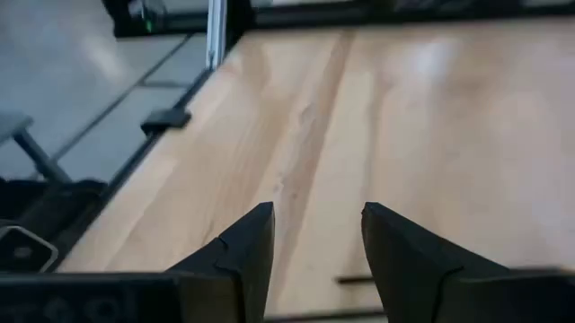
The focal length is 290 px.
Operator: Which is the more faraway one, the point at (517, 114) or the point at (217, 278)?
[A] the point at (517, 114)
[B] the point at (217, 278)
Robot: A
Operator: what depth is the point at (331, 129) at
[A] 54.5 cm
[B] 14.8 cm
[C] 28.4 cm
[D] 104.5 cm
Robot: C
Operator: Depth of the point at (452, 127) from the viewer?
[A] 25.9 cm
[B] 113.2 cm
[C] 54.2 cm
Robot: A
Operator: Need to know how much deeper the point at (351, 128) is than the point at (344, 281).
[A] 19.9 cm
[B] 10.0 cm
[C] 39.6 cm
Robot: B
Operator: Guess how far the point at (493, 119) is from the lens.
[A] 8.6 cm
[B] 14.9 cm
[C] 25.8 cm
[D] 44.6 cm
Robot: C
